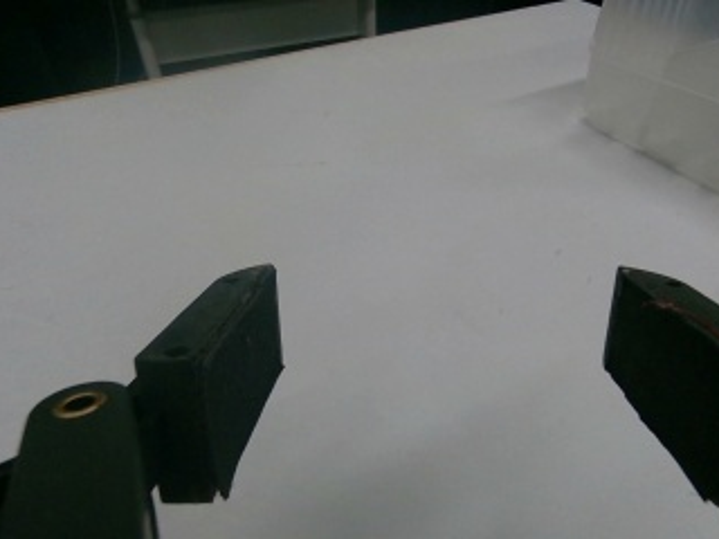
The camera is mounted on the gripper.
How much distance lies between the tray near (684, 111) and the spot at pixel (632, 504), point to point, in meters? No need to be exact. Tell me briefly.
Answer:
roughly 0.23 m
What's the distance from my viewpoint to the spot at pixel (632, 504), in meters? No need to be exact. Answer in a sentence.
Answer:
I'd estimate 0.15 m.
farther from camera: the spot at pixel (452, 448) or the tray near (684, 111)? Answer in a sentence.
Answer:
I think the tray near (684, 111).
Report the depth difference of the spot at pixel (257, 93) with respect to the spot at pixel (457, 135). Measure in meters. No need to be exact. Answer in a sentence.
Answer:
The spot at pixel (257, 93) sits 0.05 m further back.
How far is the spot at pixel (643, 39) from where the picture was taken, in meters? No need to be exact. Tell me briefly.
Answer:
Looks like 0.34 m.
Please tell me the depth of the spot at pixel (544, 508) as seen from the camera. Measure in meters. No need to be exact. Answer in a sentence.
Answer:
I'd estimate 0.15 m.
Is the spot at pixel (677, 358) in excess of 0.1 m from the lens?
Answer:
no
